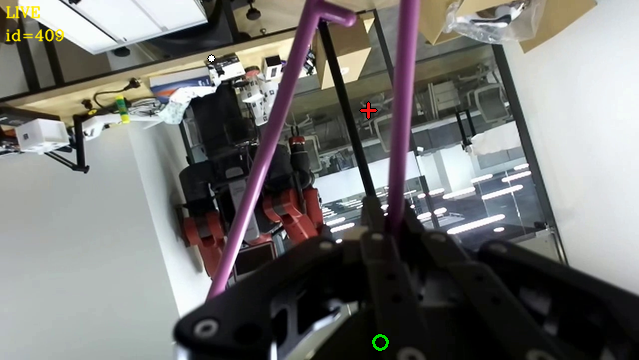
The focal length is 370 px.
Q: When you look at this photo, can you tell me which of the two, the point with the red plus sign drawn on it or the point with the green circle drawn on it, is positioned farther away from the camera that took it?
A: The point with the red plus sign drawn on it
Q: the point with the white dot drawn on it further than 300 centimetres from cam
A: No
